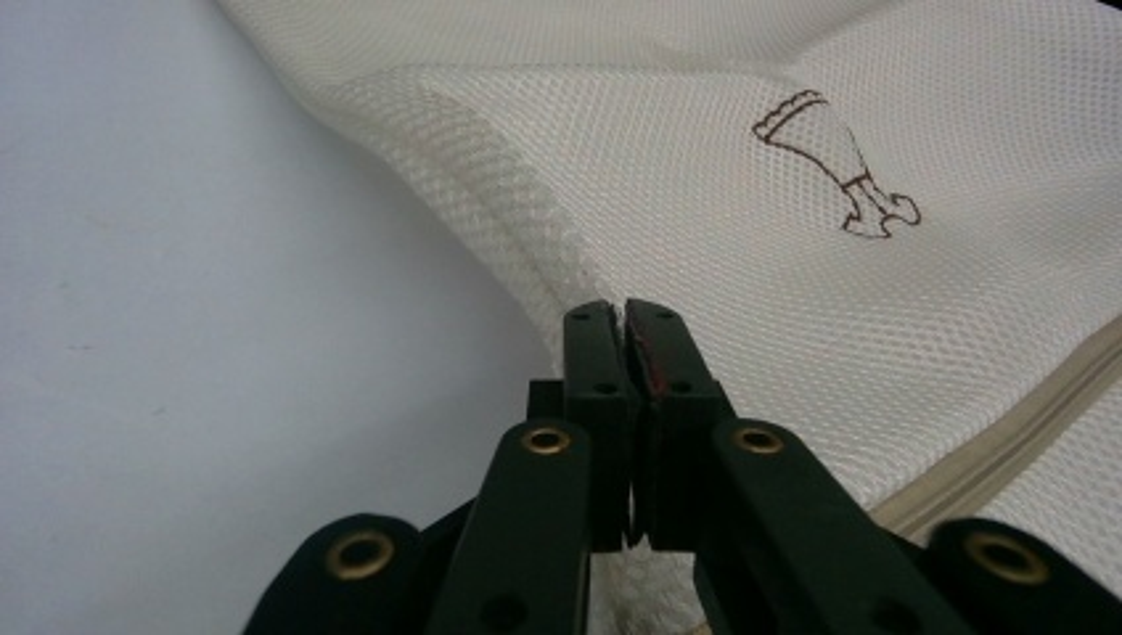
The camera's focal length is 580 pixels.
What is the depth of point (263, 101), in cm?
23.0
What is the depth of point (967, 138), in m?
0.266
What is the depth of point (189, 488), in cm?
15.1
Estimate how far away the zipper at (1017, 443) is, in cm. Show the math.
True size: about 1.6 cm
Opposite edges: (998, 420), (1031, 461)
Apparent size = sqrt((1031 - 998)^2 + (461 - 420)^2) = 53 px
Distance = focal length * true size / apparent size = 580 * 1.6 / 53 = 17.5 cm
